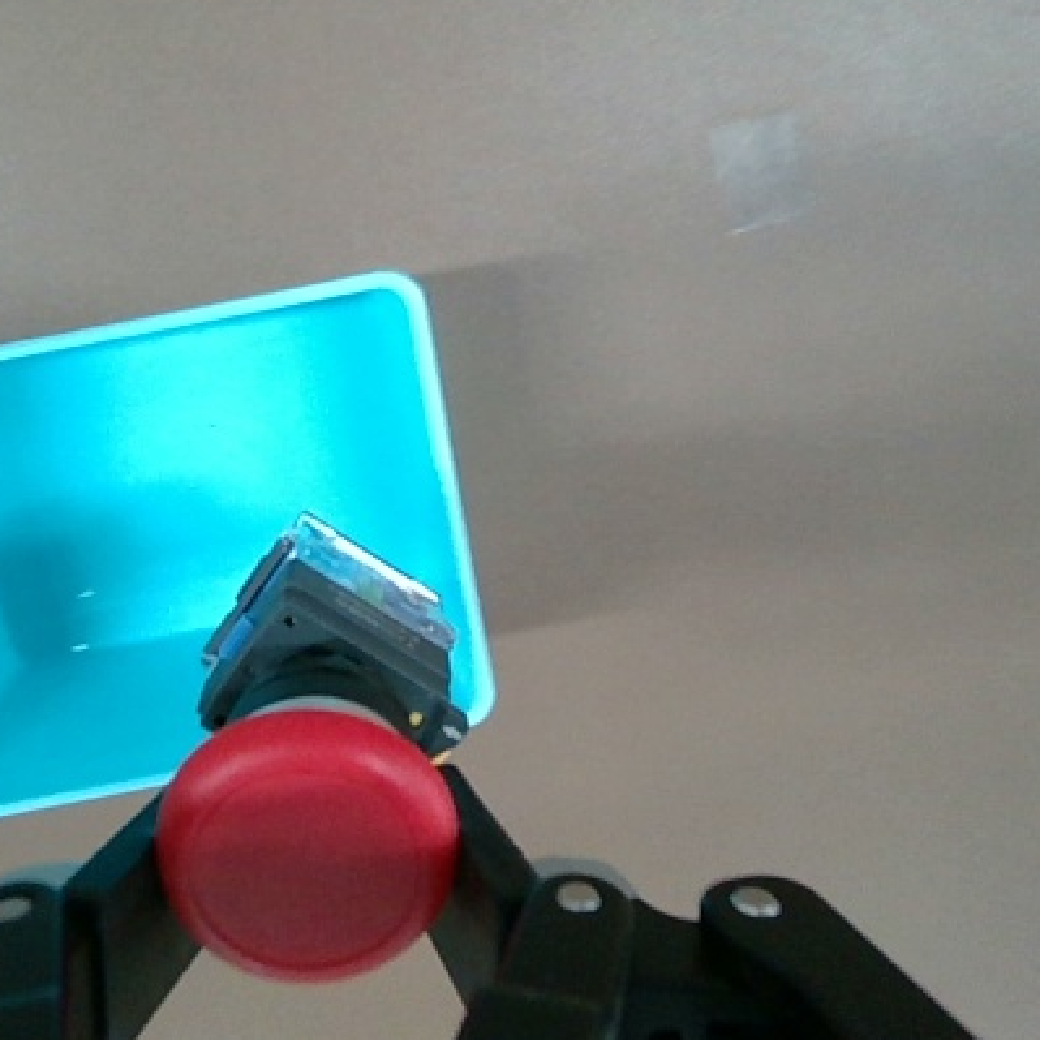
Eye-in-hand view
How wide must the gripper open to fit around the red button? Report lengths in centimeters. -> 3.6 cm
